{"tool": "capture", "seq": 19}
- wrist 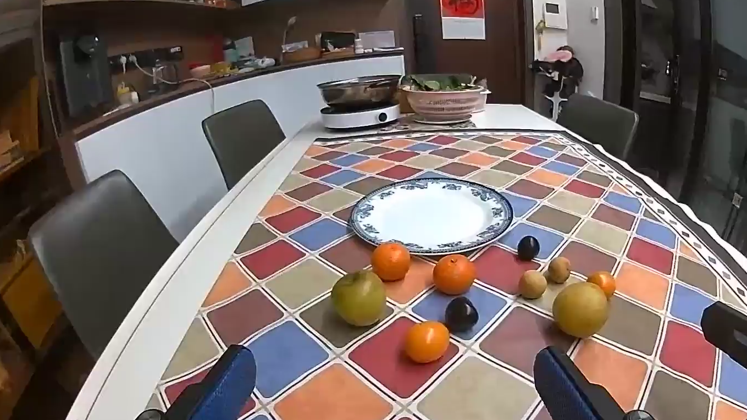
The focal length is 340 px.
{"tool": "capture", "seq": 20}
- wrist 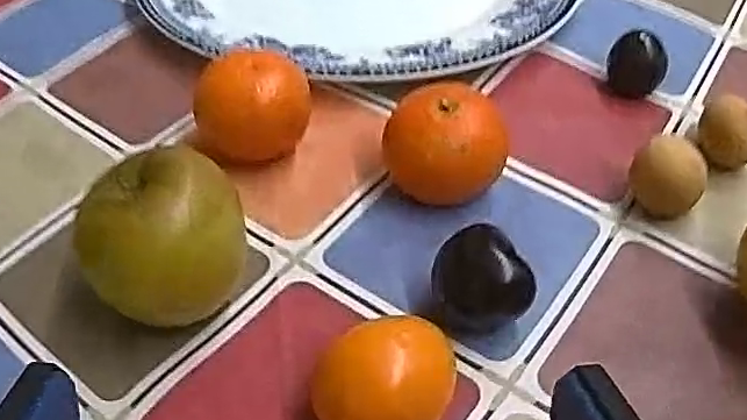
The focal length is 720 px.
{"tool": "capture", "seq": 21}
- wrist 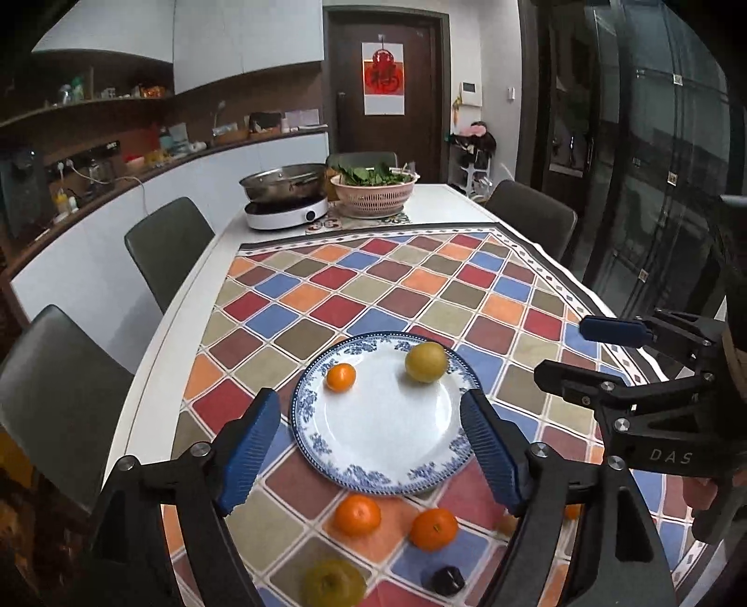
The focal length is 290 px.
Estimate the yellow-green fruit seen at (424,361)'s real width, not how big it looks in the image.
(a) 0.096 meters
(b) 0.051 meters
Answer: b
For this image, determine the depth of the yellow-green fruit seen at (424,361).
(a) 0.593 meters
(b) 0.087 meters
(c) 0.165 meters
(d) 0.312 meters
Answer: d
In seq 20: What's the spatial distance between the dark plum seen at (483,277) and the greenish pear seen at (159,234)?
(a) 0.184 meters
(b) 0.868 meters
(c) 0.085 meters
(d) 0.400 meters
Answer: c
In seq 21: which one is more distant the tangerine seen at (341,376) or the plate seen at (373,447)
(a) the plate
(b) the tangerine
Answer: b
